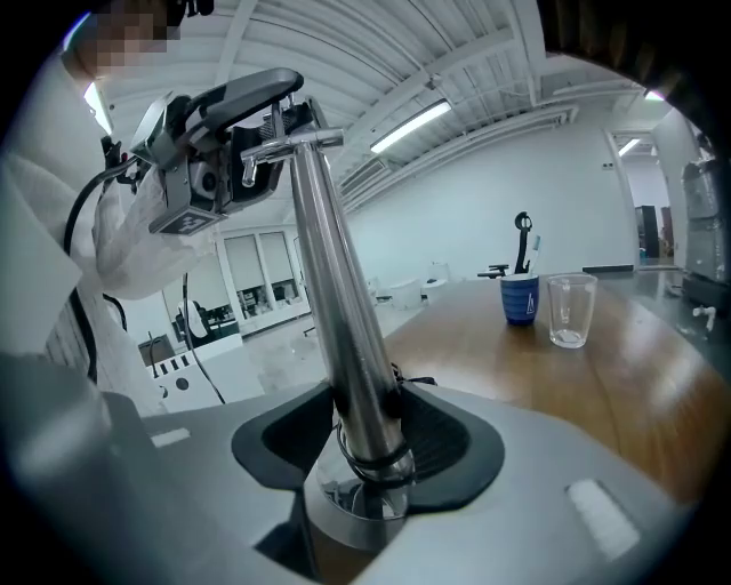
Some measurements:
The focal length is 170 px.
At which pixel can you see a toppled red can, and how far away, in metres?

I don't see the toppled red can anywhere in the frame.

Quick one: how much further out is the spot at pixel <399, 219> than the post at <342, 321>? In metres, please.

~3.21 m

